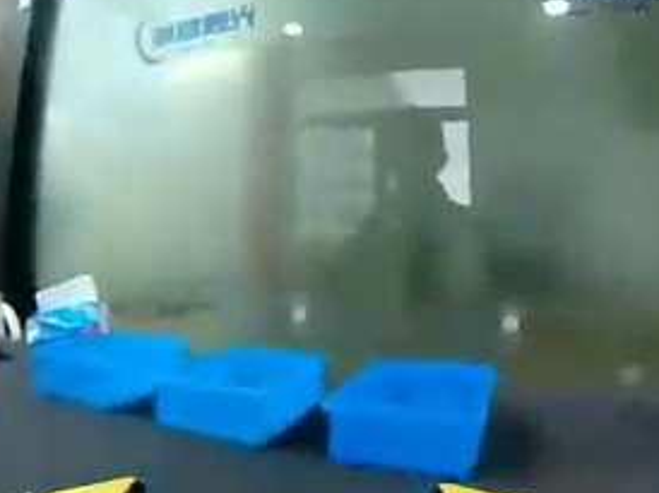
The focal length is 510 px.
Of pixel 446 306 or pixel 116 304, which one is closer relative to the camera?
pixel 446 306

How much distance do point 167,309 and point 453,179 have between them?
1.571ft

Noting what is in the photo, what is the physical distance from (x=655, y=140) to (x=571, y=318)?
248 mm

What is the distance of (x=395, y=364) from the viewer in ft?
1.642

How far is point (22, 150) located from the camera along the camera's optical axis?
89.9cm

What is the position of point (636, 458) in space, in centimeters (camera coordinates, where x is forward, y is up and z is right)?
(32.6, -16.6, 24.6)

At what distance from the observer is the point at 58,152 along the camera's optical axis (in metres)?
0.877

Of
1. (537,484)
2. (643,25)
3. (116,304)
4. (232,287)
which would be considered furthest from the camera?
(116,304)

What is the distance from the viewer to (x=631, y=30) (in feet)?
1.759

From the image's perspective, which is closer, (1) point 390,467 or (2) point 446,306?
(1) point 390,467

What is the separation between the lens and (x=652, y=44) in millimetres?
526

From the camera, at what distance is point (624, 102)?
54.6 cm

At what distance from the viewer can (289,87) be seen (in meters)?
0.703

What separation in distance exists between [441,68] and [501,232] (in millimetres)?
225

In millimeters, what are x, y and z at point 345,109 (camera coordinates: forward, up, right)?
(675, 186, 23)

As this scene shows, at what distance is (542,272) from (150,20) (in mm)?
748

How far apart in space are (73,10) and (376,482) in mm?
1022

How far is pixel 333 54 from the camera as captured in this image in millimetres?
680

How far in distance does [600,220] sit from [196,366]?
49.6cm

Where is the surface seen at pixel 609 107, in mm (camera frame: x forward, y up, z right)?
(553, 173, 353)

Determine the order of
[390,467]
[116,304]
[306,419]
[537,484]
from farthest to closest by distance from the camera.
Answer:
[116,304]
[306,419]
[390,467]
[537,484]

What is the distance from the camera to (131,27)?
81.4 centimetres

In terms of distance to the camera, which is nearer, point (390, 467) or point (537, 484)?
point (537, 484)
